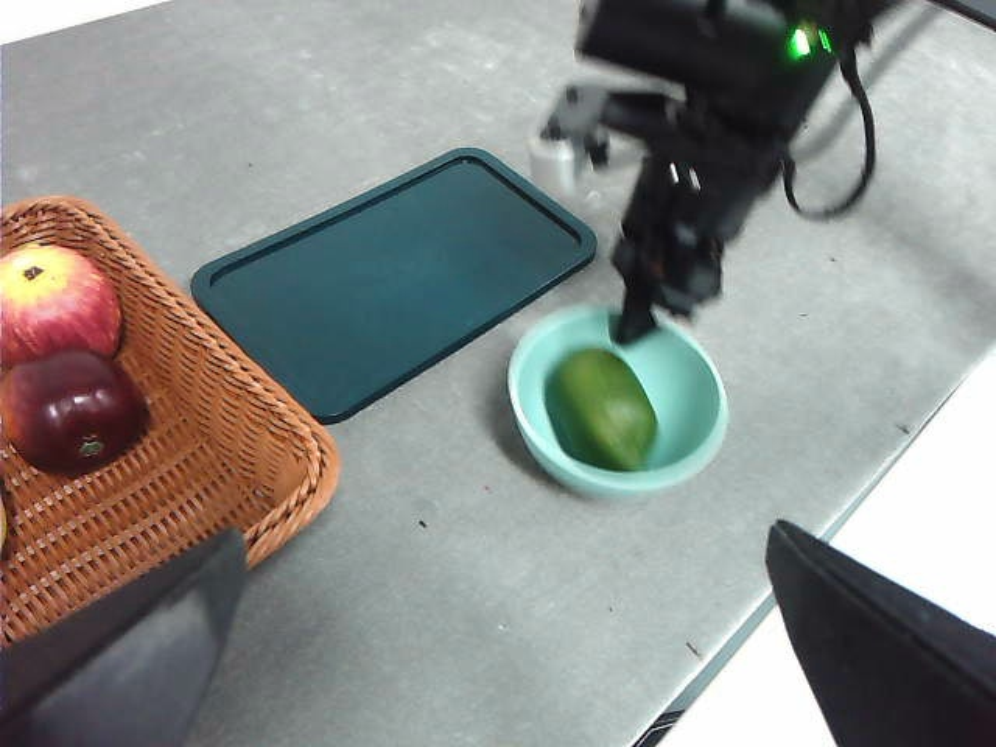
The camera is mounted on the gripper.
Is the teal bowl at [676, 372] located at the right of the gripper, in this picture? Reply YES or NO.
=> YES
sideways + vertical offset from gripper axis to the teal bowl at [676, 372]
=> The gripper should go 99 mm right and 77 mm down.
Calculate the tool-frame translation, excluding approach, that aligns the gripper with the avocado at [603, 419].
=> To center the avocado at [603, 419] on the tool axis, the gripper moves 52 mm right and 93 mm down.
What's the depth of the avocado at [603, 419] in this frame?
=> Estimated at 401 mm.
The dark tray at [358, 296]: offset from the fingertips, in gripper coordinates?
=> The TCP reaches the dark tray at [358, 296] after a tool-frame translation of 107 mm left, 51 mm down and 377 mm forward.
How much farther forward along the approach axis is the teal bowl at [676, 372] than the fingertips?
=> 294 mm ahead.
